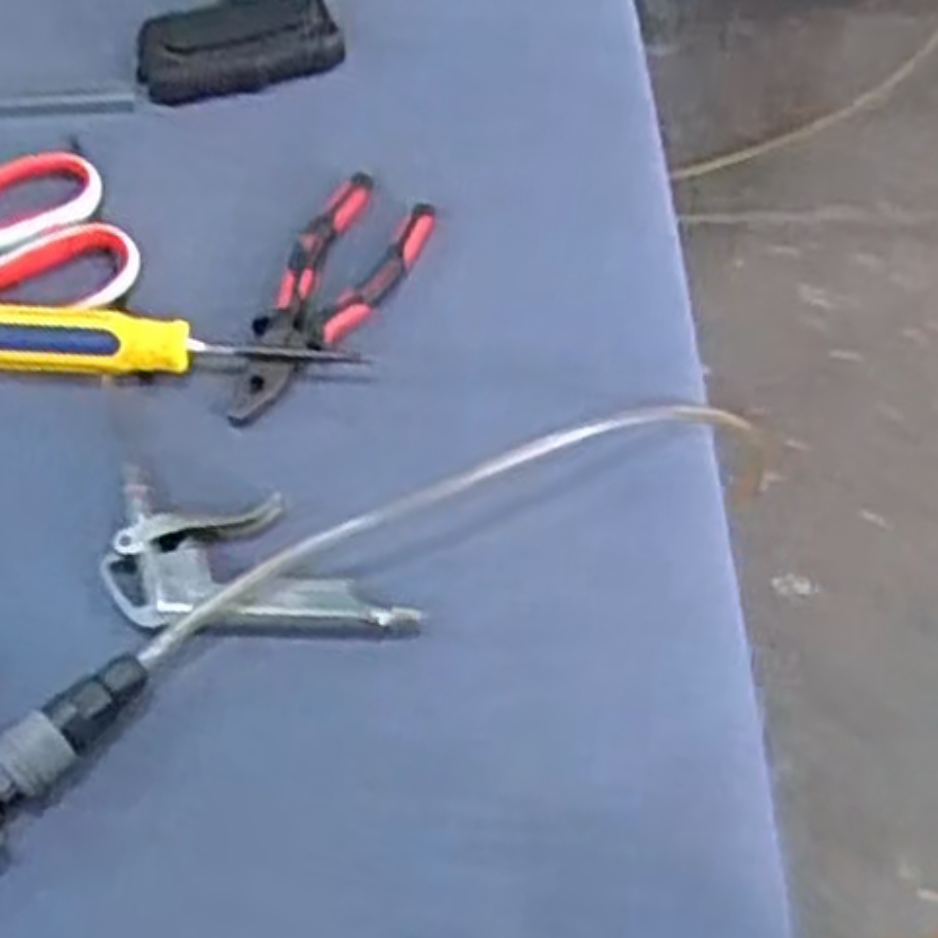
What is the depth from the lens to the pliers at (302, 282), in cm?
68.8
